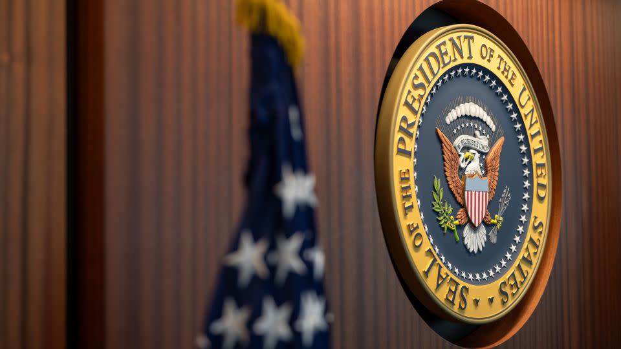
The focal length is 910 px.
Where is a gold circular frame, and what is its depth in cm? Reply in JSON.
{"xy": [391, 187], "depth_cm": 164.0}
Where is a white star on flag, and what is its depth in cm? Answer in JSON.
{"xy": [248, 258], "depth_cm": 123.1}
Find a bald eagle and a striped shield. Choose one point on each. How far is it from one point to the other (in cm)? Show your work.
Bald eagle: pixel (460, 187), depth ≈ 181.7 cm
Striped shield: pixel (477, 198), depth ≈ 184.4 cm
Gap in the image plane ≈ 4.5 cm
Depth gap = 184.4 − 181.7 = 2.7 cm
Total distance = √(gap in the image plane² + depth gap²) = √(4.5² + 2.7²) = 5.2 cm
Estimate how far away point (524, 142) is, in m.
2.00
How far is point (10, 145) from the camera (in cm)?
136.2
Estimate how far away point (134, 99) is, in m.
1.36
